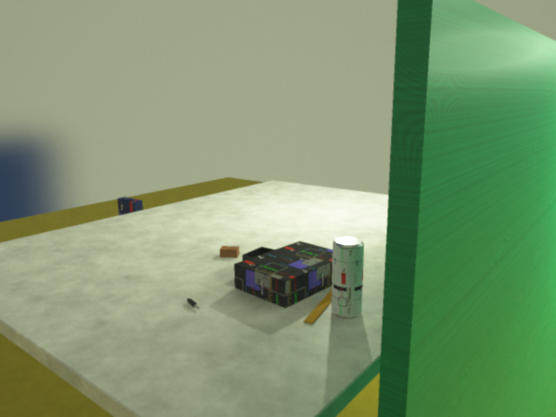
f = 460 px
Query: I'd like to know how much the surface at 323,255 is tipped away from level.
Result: ~0 degrees
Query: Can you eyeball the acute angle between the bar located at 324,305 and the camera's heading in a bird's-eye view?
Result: ~25 degrees
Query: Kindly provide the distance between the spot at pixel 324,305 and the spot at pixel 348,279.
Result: ~93 millimetres
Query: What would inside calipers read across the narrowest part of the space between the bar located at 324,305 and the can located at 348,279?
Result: ~12 millimetres
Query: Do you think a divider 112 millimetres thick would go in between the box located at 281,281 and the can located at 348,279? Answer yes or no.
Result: No
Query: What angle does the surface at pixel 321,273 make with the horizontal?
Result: ~90 degrees
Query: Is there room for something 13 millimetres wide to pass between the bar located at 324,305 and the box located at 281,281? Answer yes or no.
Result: No
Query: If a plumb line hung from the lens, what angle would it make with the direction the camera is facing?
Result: ~77 degrees
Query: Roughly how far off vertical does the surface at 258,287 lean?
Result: ~0 degrees
